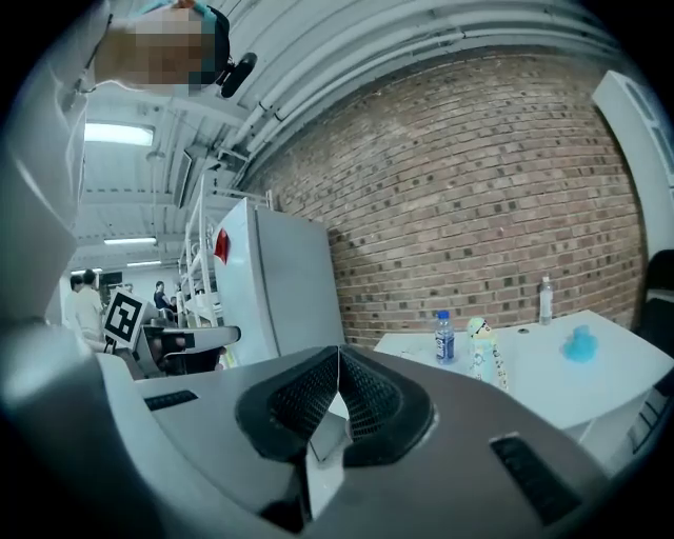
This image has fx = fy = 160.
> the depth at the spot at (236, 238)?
approx. 61.6 cm
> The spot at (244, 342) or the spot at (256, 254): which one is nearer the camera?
the spot at (256, 254)
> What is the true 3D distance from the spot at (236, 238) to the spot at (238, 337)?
approx. 56.2 cm
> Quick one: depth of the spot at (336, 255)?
approx. 106.6 cm
